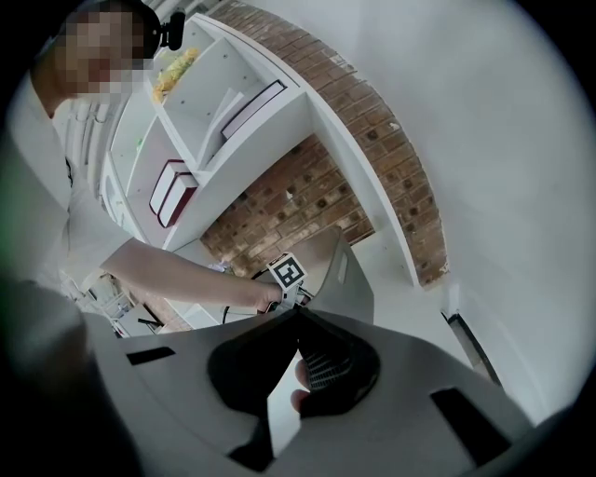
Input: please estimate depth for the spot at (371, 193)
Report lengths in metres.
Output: The depth of the spot at (371, 193) is 0.274 m.
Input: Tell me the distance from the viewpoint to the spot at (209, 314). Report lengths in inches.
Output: The distance between the lens and the spot at (209, 314) is 19.1 in.
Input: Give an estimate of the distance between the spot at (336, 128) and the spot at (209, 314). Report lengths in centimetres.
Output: The distance of the spot at (336, 128) from the spot at (209, 314) is about 71.7 cm.
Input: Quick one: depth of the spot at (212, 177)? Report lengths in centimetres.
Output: The camera sees the spot at (212, 177) at a depth of 27.6 cm.
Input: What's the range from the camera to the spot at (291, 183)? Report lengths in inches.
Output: From where the picture was taken, the spot at (291, 183) is about 21.3 in away.
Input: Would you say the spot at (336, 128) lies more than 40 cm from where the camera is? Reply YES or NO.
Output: NO
